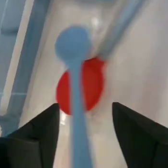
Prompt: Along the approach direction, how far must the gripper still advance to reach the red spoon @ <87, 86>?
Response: 12.4 centimetres

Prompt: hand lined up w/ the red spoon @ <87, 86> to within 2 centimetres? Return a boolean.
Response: false

